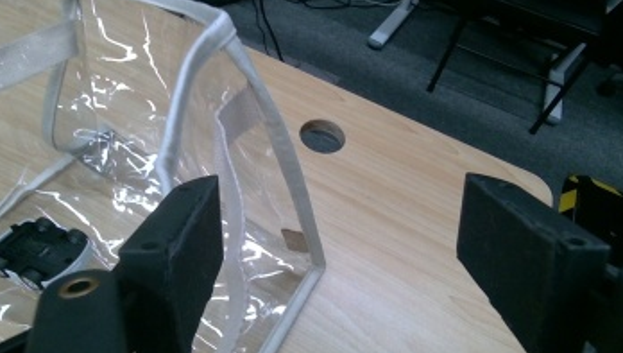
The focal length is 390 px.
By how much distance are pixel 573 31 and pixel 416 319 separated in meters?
1.30

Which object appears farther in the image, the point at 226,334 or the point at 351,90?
the point at 351,90

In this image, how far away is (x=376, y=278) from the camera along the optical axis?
0.33 meters

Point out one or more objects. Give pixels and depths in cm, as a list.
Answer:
- small black toy car (34,251): 25.3 cm
- bag (108,137): 36.3 cm

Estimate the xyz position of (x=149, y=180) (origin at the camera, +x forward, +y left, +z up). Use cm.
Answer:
(34.6, 14.5, -0.3)

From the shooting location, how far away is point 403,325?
0.31 metres

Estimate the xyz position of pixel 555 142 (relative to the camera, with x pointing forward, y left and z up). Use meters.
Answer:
(1.468, -0.922, 0.129)

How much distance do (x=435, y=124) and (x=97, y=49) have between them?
1.27 m

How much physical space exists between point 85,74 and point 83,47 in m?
0.02

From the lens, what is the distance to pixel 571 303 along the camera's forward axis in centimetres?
6.8

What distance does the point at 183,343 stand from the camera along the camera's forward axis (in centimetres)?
7.0

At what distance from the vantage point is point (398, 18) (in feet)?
5.67

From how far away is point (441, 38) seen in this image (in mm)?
1765

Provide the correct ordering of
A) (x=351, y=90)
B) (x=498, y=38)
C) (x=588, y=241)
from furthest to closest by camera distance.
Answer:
(x=498, y=38)
(x=351, y=90)
(x=588, y=241)

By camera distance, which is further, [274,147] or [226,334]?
[226,334]

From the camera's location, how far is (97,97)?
346 millimetres

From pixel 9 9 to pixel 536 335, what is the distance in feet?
1.04

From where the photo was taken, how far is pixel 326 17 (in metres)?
1.72
